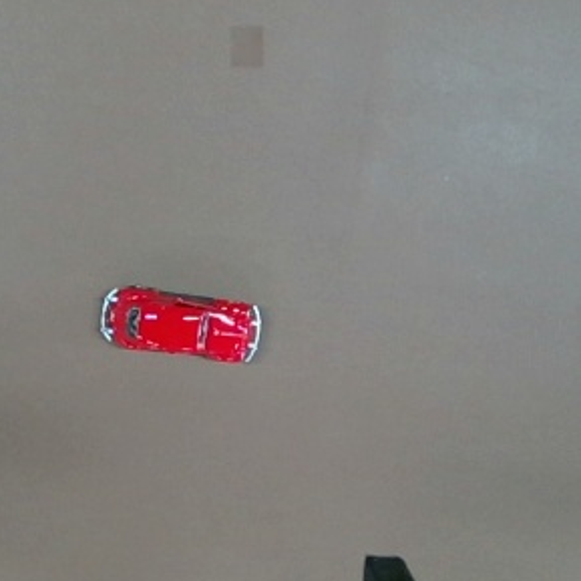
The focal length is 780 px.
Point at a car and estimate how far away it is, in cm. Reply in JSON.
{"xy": [143, 320], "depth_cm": 56.4}
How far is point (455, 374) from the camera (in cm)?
60.0
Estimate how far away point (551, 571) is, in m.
0.62
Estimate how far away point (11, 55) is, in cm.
57.1
